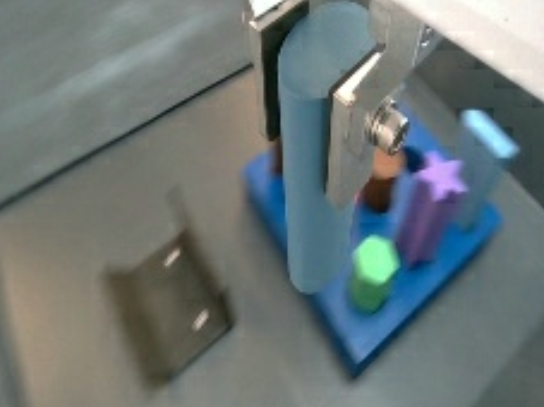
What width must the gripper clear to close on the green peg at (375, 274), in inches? 1.5 in
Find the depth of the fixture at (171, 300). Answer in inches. 17.4 in
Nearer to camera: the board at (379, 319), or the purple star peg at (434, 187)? the purple star peg
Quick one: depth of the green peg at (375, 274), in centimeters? 35.5 cm
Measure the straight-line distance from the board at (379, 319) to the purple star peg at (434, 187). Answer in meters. 0.120 m
